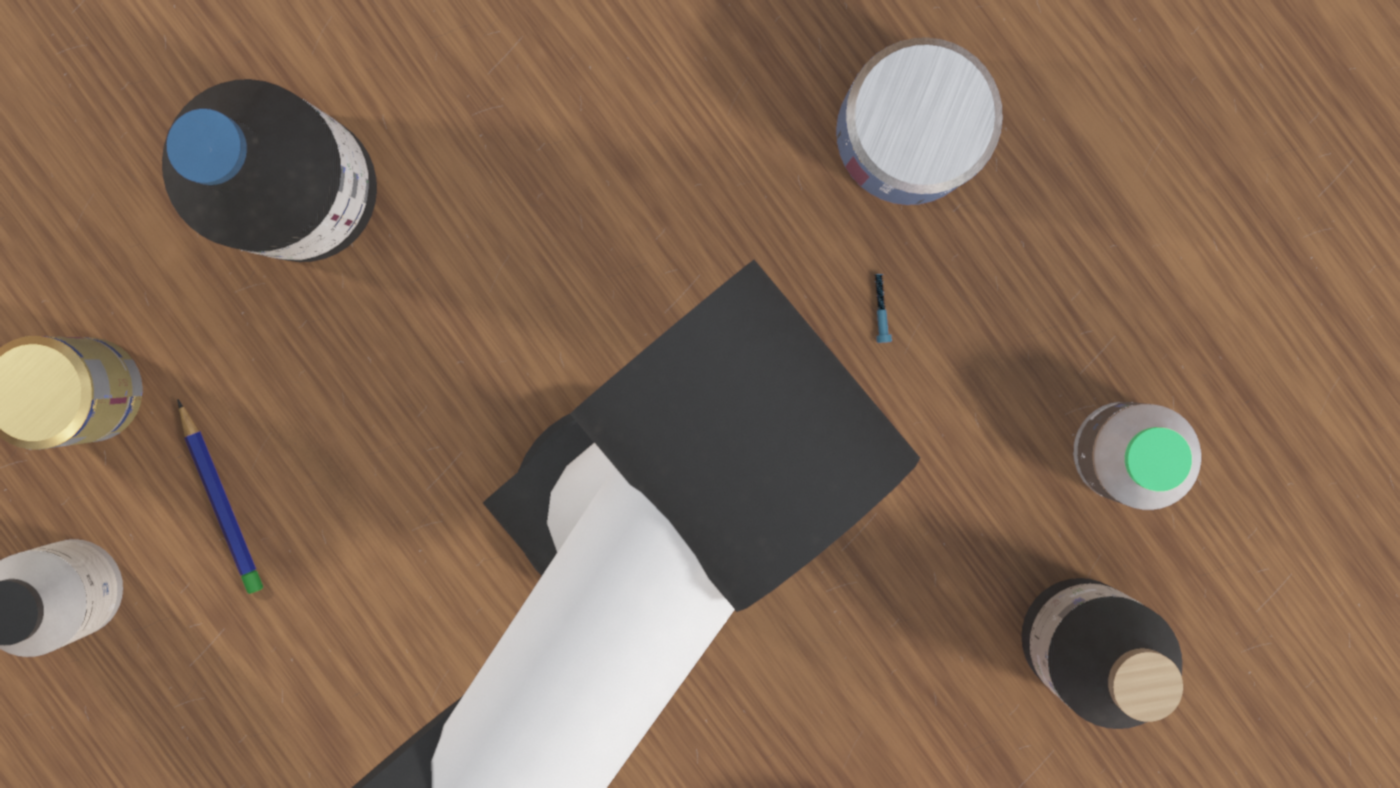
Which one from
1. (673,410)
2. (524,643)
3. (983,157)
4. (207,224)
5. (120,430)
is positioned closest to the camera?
(673,410)

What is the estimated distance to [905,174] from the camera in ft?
4.591

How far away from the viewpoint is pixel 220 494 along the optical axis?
1504 millimetres

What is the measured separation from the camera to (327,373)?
1511mm

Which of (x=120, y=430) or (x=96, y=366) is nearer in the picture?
(x=96, y=366)

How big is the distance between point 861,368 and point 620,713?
1.763 feet

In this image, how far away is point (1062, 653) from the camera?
136.7 centimetres

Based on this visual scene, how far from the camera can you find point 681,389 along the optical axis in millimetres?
922

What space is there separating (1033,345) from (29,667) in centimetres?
53.8

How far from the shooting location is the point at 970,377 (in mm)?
1511

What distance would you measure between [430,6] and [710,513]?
64.0 cm

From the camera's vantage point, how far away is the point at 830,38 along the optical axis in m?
1.508

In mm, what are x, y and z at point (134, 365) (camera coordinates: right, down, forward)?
(-287, -14, 1501)

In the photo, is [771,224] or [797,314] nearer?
[797,314]

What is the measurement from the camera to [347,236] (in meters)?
1.472

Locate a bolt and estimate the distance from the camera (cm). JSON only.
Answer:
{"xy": [881, 312], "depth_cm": 150.4}

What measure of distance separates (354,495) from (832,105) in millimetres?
315

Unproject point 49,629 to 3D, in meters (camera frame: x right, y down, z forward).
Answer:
(-0.305, 0.110, 1.389)
